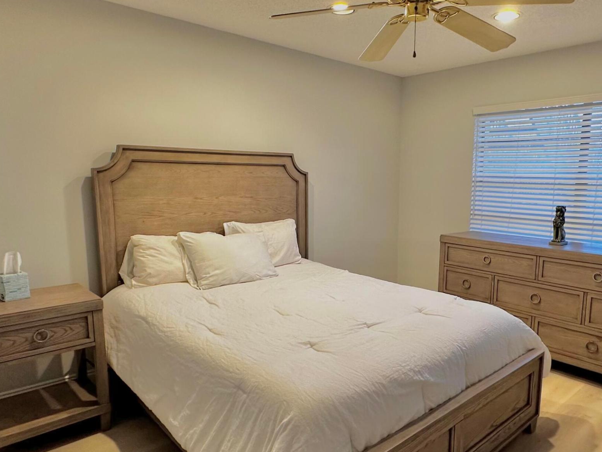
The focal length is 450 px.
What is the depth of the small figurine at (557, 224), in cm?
342.3
